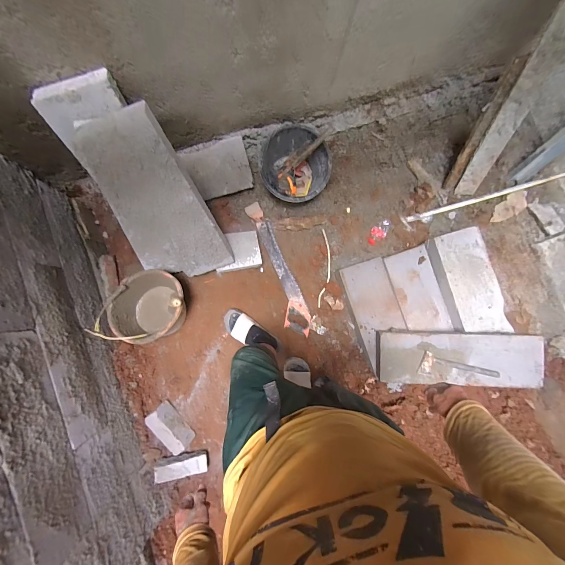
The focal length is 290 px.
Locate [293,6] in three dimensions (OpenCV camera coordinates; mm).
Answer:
(28, -734, 799)

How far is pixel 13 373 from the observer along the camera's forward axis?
2.348ft

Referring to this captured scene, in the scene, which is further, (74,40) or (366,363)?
(366,363)

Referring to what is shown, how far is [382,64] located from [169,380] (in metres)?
1.492

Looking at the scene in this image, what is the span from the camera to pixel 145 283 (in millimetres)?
1126

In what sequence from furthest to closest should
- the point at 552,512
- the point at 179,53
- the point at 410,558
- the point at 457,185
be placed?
the point at 457,185
the point at 179,53
the point at 552,512
the point at 410,558

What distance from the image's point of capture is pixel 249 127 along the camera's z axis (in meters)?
1.208

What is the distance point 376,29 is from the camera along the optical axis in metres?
0.937

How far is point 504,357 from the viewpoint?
106.1 centimetres

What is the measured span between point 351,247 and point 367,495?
1.182 m

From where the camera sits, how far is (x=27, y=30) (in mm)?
650

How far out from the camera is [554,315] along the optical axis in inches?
52.57

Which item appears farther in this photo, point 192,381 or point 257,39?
point 192,381

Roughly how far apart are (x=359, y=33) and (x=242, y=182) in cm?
62.3

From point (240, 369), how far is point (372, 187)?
41.41 inches

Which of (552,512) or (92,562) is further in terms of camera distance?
(92,562)

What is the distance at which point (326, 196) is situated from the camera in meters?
1.320

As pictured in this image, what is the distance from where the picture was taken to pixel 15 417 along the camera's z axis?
0.681 meters

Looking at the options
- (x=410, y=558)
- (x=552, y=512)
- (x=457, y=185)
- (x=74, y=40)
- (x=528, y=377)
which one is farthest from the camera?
(x=457, y=185)

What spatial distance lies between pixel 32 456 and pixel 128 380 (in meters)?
0.487

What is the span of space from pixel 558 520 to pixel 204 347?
110.7 centimetres

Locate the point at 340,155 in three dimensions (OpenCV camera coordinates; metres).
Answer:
(0.260, -0.569, 1.325)

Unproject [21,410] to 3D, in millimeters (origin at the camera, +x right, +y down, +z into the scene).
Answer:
(-660, 326, 702)
